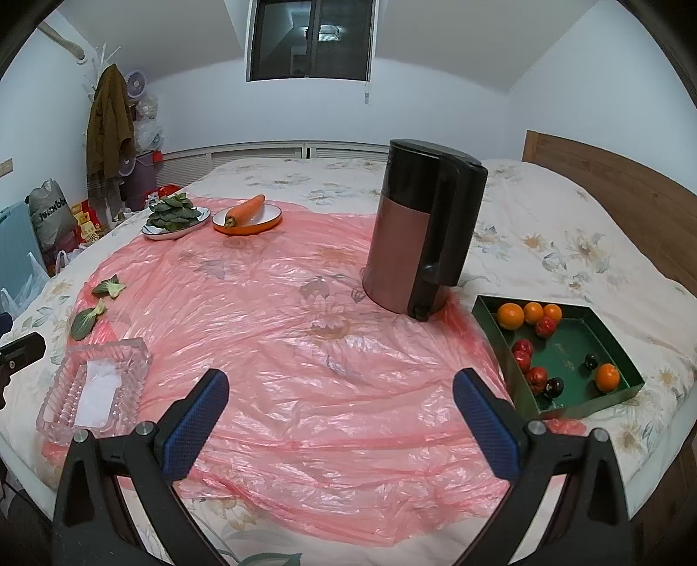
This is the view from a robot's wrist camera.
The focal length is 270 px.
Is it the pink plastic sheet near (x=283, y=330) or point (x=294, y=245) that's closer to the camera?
pink plastic sheet near (x=283, y=330)
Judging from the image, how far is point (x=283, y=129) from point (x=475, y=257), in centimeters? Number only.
182.9
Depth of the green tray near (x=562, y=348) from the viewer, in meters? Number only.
0.314
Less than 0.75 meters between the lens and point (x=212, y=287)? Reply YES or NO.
YES
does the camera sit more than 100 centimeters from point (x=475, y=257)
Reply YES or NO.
NO
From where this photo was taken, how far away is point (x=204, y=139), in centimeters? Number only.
171.0
